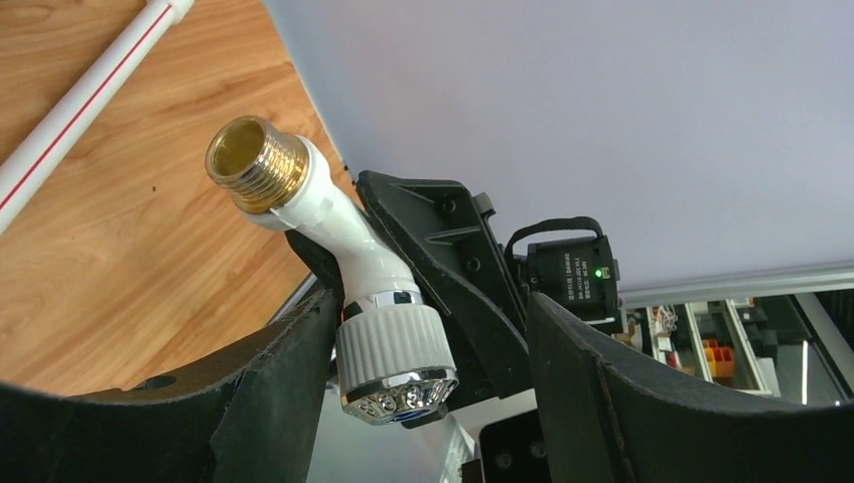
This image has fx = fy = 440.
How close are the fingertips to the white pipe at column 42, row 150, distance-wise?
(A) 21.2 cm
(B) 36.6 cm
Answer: B
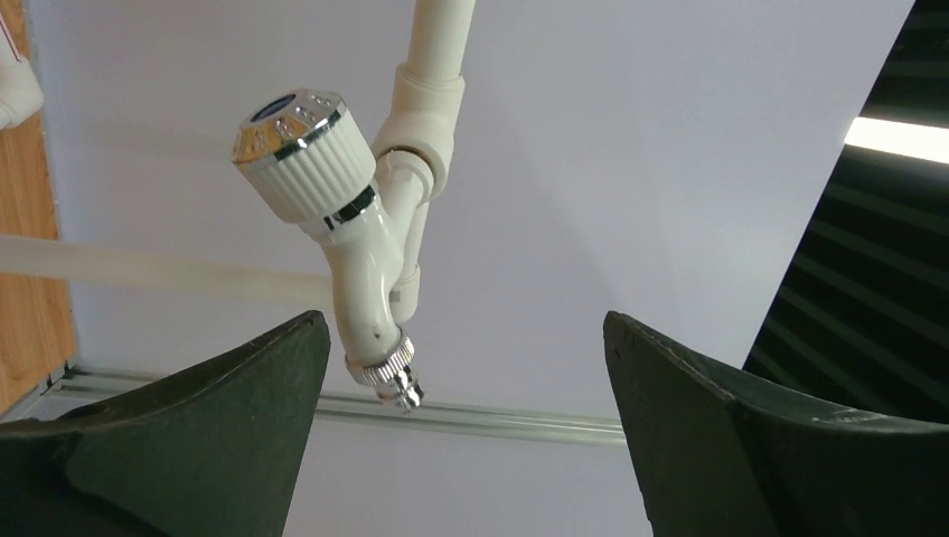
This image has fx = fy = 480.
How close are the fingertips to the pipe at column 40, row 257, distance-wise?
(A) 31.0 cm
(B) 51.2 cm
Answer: A
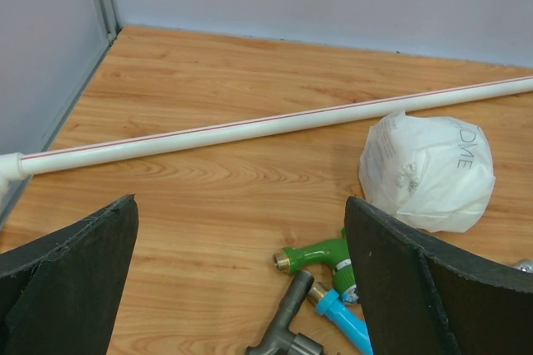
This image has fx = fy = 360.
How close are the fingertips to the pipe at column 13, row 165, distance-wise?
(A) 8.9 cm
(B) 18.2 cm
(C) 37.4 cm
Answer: C
